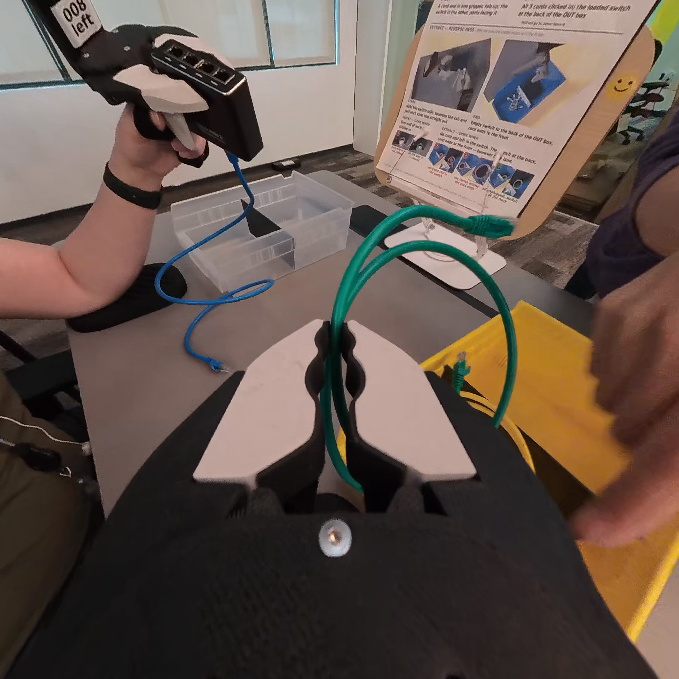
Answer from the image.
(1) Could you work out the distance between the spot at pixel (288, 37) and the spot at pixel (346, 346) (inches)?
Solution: That's roughly 142 inches.
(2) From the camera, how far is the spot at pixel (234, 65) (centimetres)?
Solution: Close to 239 centimetres.
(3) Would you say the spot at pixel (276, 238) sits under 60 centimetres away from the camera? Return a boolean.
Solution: True
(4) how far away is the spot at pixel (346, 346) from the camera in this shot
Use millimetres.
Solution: Its depth is about 124 millimetres.
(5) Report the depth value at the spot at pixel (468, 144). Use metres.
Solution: That's 0.43 metres.
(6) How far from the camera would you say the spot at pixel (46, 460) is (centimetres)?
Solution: Around 34 centimetres.
